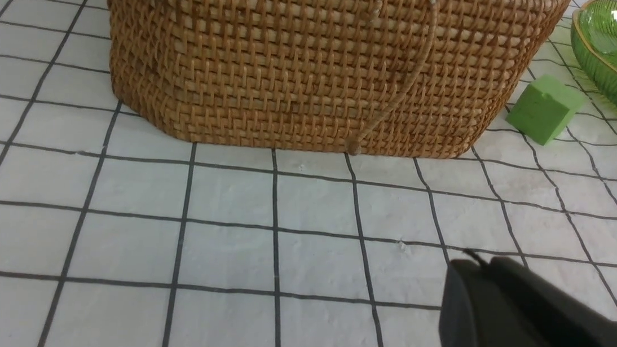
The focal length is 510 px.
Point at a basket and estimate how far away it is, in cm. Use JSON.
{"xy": [315, 59], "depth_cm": 28.0}
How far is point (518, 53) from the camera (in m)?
0.297
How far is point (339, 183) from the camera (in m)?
0.313
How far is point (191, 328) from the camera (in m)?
0.226
